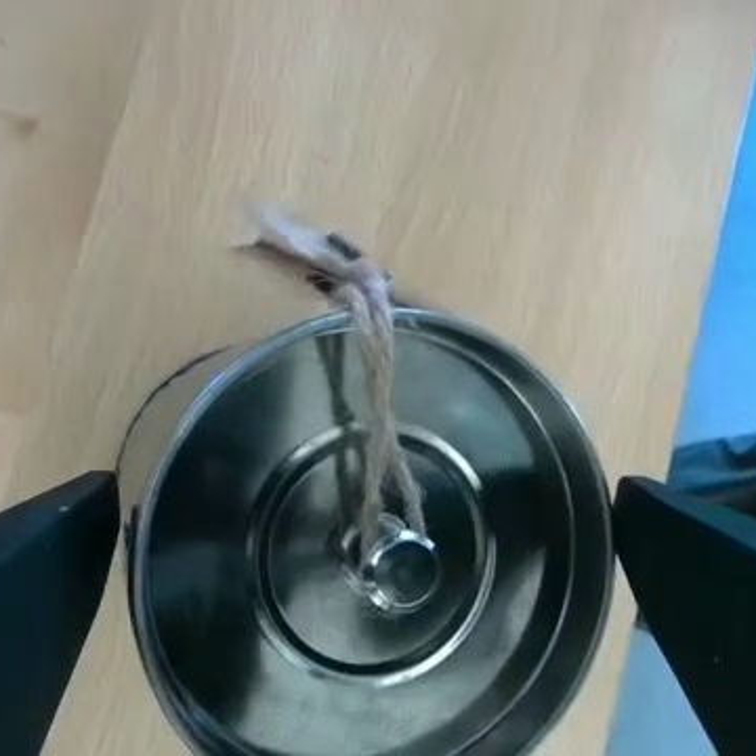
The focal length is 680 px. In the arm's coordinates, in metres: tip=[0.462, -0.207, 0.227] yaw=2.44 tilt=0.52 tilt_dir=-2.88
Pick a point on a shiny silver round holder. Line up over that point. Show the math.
Shiny silver round holder: at (370, 549)
Going straight down, the gripper lands at: (363, 503)
Offset right in the image ≈ -0.002 m
Offset up in the image ≈ -0.007 m
Image right, in the arm's axes = (cos(yaw), sin(yaw)) = (cos(2.44), sin(2.44)) = (-0.764, 0.645)
Image up, in the arm's axes = (-sin(yaw), cos(yaw)) = (-0.645, -0.764)
Move = offset right · image right + offset up · image up = -0.002 · (-0.764, 0.645) + (-0.007) · (-0.645, -0.764) = (0.006, 0.004) m
Target = tip + move = (0.462, -0.207) + (0.006, 0.004) = (0.468, -0.203) m
Distance to move = √(0.006² + 0.004²) = 0.007 m
Lined up before moving (within 0.02 m)? 0.007 < 0.02, so yes
